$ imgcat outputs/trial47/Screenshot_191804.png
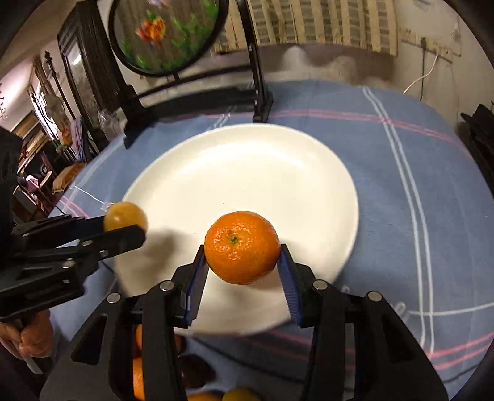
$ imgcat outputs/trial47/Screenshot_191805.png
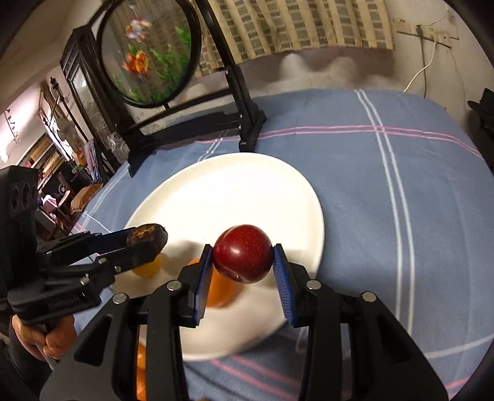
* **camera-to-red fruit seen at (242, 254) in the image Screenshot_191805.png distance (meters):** 0.101
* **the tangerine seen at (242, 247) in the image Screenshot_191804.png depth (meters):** 0.095
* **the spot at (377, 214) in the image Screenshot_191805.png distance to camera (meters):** 0.151
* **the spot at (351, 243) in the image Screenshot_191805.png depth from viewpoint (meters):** 0.147
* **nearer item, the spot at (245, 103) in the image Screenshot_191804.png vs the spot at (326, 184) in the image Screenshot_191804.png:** spot at (326, 184) in the image Screenshot_191804.png
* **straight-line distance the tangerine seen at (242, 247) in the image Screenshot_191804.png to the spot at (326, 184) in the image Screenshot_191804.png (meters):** 0.119
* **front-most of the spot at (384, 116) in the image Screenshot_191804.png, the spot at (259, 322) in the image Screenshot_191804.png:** spot at (259, 322) in the image Screenshot_191804.png
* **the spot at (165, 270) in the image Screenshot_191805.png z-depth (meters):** 0.198
